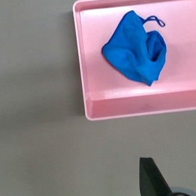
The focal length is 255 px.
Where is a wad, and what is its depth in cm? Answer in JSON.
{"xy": [135, 54], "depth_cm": 54.3}
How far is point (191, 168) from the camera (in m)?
0.64
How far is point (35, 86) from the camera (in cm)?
61.2
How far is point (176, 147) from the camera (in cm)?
63.4
